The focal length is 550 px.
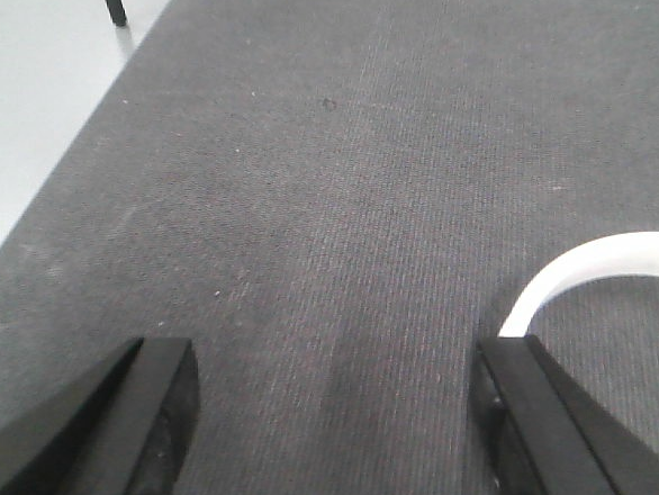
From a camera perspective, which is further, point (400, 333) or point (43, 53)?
point (43, 53)

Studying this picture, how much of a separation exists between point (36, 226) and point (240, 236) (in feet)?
0.329

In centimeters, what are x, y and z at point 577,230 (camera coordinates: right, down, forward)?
(12.3, -0.9, 27.6)

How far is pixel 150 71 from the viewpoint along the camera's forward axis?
13.40 inches

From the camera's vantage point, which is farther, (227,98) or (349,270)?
(227,98)

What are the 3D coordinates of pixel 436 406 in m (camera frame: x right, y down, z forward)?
(0.043, 0.063, 0.227)

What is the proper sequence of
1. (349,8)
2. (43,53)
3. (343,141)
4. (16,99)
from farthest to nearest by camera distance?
(43,53) → (16,99) → (349,8) → (343,141)

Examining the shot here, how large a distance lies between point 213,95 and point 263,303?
145 millimetres

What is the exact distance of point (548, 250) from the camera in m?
0.269

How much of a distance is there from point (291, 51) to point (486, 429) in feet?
1.002

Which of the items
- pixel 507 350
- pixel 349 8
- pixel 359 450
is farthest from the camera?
pixel 349 8

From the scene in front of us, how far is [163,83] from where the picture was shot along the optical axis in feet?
1.094

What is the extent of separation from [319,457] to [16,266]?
16.5cm

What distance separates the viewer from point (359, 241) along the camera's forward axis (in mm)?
270

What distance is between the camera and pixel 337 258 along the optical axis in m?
0.265

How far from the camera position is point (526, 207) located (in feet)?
0.929

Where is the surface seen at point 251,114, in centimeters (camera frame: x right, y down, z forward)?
(-4.5, -7.8, 31.9)

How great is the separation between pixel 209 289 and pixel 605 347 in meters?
0.175

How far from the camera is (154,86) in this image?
333 mm

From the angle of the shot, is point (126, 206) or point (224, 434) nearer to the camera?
point (224, 434)

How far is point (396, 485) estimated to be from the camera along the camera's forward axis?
21.1 cm

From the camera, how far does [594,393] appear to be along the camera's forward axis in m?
0.232

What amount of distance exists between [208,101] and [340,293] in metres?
0.149
